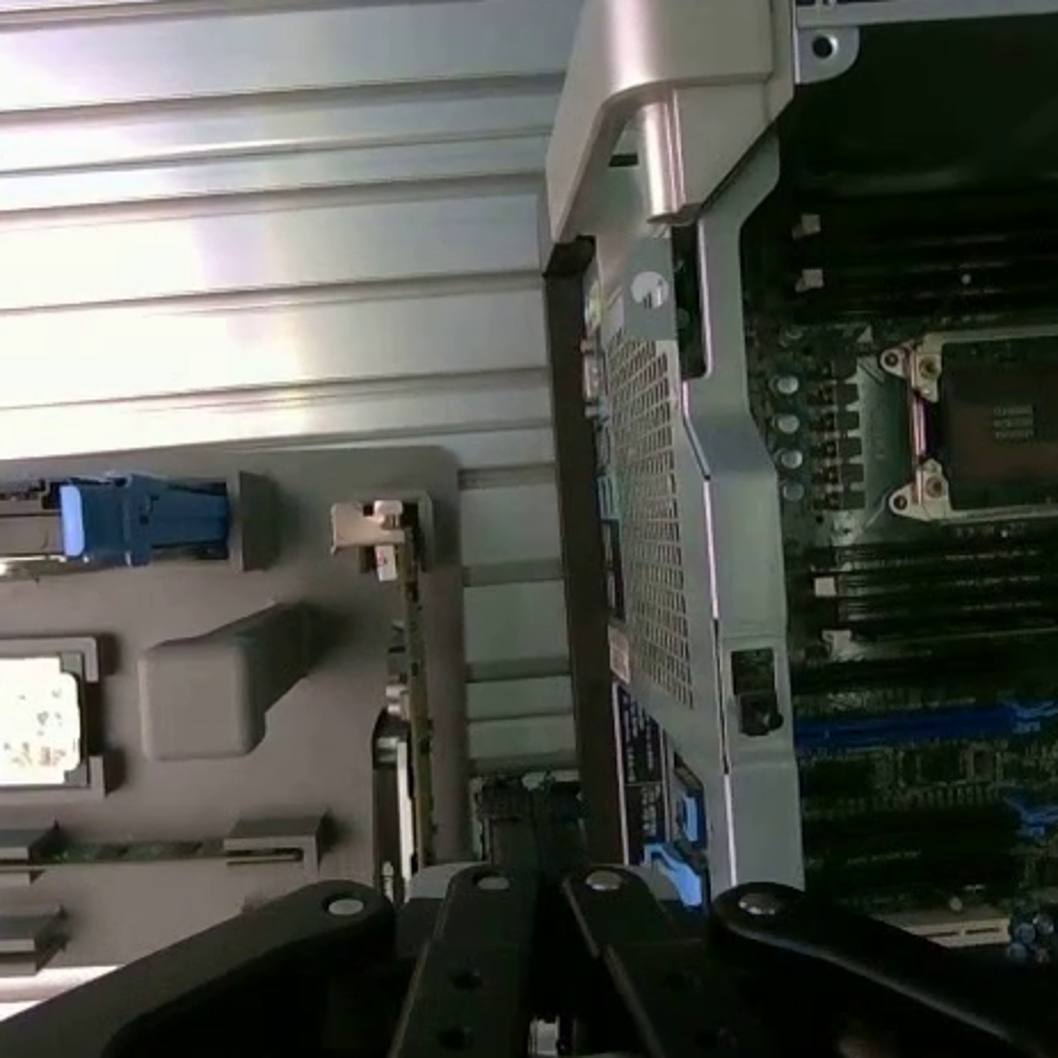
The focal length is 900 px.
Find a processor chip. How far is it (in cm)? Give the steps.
Location: (21, 707)
Edges: (20, 659), (27, 787)
Apparent size = sqrt((27 - 20)^2 + (787 - 659)^2) = 128 px
True size: about 5.0 cm
Distance = focal length * true size / apparent size = 900 * 5.0 / 128 = 35.2 cm
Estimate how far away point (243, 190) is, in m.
0.365
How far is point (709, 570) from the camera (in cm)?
20.4
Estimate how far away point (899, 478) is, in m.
0.351
